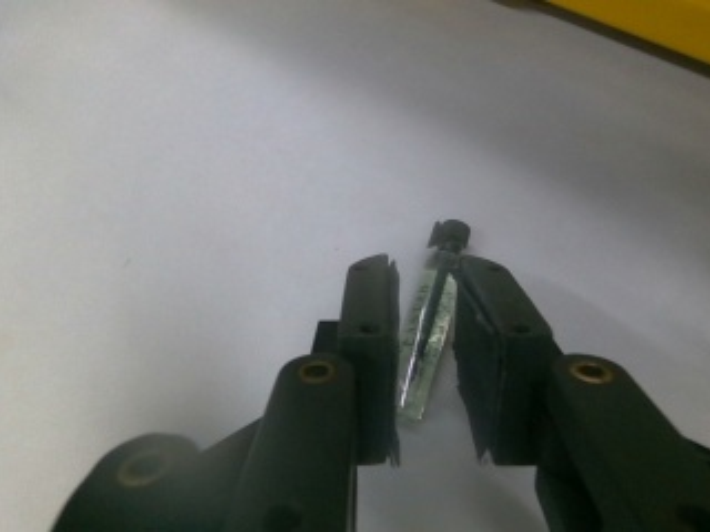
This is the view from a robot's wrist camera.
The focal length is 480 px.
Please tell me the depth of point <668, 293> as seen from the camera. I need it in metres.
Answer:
0.114 metres.
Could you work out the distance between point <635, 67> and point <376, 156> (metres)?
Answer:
0.091 metres.
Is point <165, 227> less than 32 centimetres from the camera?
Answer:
Yes.
